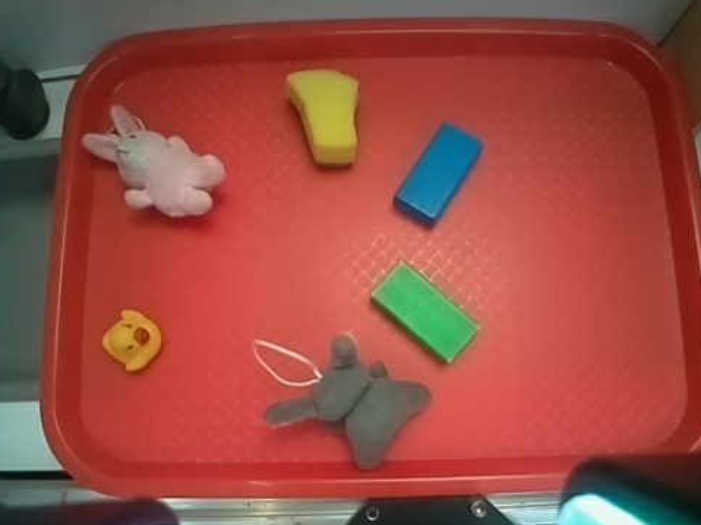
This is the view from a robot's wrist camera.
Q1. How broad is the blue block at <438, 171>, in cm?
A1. Roughly 3.0 centimeters.

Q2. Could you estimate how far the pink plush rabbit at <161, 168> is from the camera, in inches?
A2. I'd say 10.9 inches.

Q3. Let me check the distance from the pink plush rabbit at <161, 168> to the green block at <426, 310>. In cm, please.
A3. I get 17.5 centimeters.

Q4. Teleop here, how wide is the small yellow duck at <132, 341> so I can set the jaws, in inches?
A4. That'd be about 1.3 inches.

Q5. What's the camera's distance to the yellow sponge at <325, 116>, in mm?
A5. 285 millimeters from the camera.

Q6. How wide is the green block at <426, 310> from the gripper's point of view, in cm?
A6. My estimate is 3.0 centimeters.

